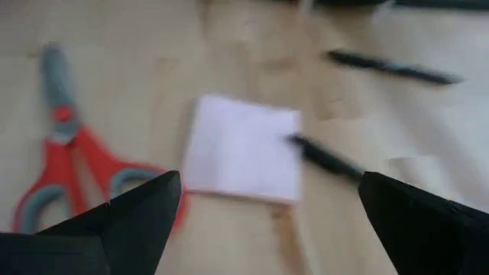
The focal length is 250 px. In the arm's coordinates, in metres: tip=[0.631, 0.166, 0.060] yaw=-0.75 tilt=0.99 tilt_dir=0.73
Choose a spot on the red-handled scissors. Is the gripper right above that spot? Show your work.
Red-handled scissors: pixel (68, 153)
Spot straight below the gripper: (255, 216)
Offset right in the image ≈ -0.114 m
Offset up in the image ≈ 0.028 m
Image right, in the arm's axes = (cos(yaw), sin(yaw)) = (cos(-0.75), sin(-0.75)) = (0.732, -0.682)
Image up, in the arm's axes = (-sin(yaw), cos(yaw)) = (0.682, 0.732)
Move = offset right × image right + offset up × image up = -0.114 × (0.732, -0.682) + 0.028 × (0.682, 0.732) = (-0.064, 0.098) m
Target = tip + move = (0.631, 0.166) + (-0.064, 0.098) = (0.567, 0.264) m
Length of the move = √((-0.064)² + 0.098²) = 0.117 m
Lined up (within 0.02 m)? 0.117 ≥ 0.02, so no
